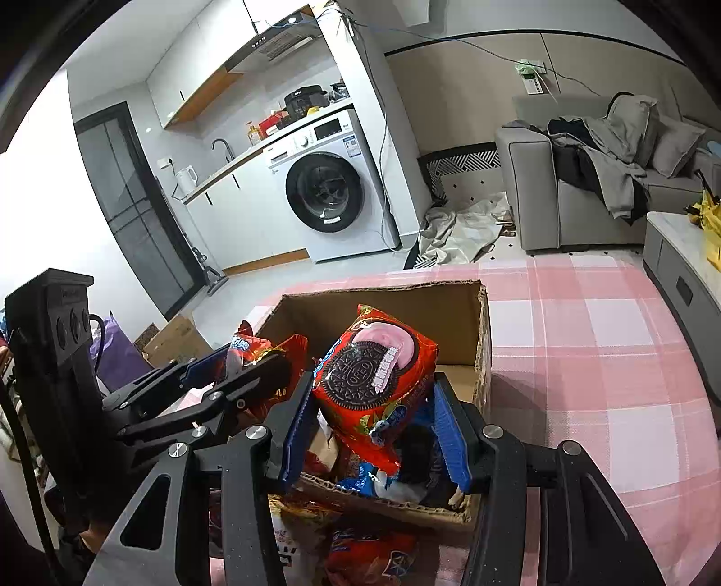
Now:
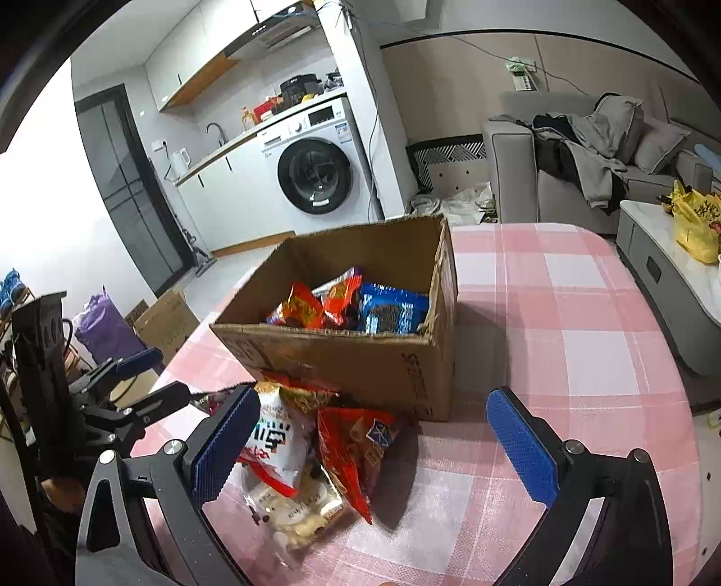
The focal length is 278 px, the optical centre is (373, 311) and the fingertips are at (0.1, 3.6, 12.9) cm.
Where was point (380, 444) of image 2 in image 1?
[398, 576]
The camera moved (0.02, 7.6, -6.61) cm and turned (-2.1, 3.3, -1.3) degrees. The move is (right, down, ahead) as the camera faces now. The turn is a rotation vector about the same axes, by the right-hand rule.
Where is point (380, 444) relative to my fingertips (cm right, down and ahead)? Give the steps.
Same point in image 1: (398, 576)
Lens distortion: too large to triangulate
Depth by eye ≈ 19.9 cm
Right of the camera ≈ 0.6 cm
Down from the camera ≈ 10.4 cm
Offset = (right, down, depth) - fingertips = (0.6, 10.4, 19.9) - (0.1, 3.6, 12.9) = (0.5, 6.8, 7.0) cm
Is that point where the fingertips would close? no
